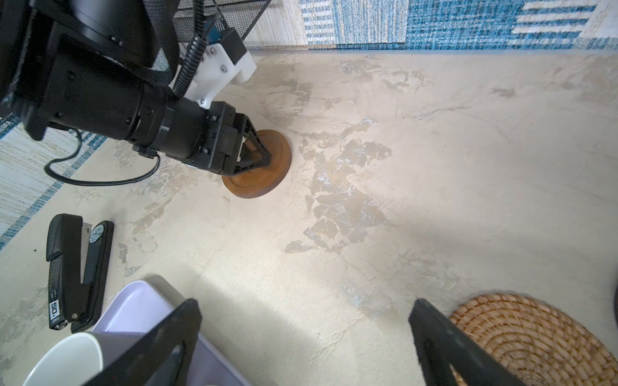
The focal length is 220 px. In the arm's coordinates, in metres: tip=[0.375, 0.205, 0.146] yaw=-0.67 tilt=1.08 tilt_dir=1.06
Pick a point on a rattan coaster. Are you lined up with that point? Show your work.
Rattan coaster: pixel (535, 341)
Spot straight below the gripper: (344, 330)
Offset right in the image: about 0.138 m
Offset up in the image: about -0.010 m
Image right, in the arm's axes = (cos(yaw), sin(yaw)) = (cos(-0.67), sin(-0.67)) = (0.784, -0.621)
Image up, in the arm's axes = (-sin(yaw), cos(yaw)) = (0.621, 0.784)
Move = offset right * image right + offset up * image up = 0.138 * (0.784, -0.621) + (-0.010) * (0.621, 0.784) = (0.102, -0.094) m
Target = tip + move = (0.375, 0.205) + (0.102, -0.094) = (0.477, 0.111) m
Distance to move = sqrt(0.102^2 + (-0.094)^2) = 0.139 m
Lined up (within 0.02 m)? 0.139 >= 0.02, so no
